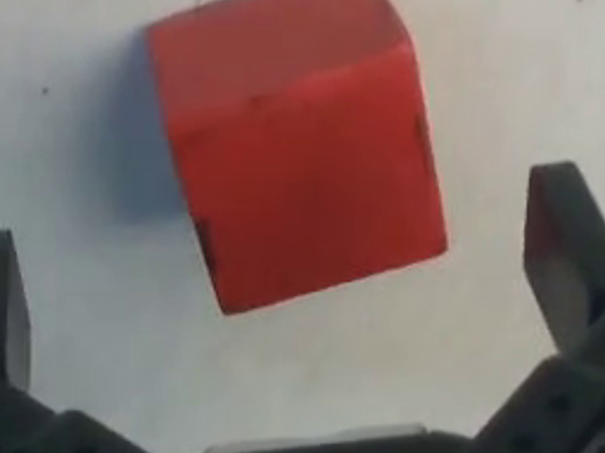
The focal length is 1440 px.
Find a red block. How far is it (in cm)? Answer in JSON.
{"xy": [290, 96], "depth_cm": 27.7}
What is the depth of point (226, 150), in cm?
28.2
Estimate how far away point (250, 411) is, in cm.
38.2
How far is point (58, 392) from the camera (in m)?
0.376
